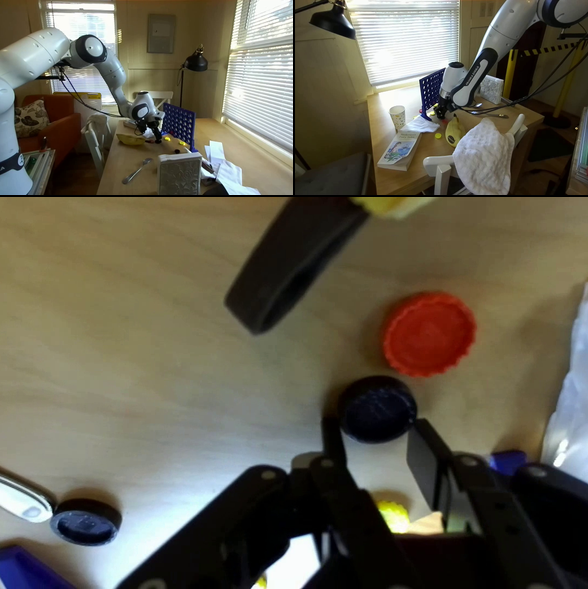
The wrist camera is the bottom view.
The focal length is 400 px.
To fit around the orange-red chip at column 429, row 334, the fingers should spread 1.3 inches.
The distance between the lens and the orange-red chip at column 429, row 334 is 5.5 inches.
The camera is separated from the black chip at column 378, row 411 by 6.2 inches.
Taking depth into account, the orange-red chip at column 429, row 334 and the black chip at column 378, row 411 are 1.4 inches apart.
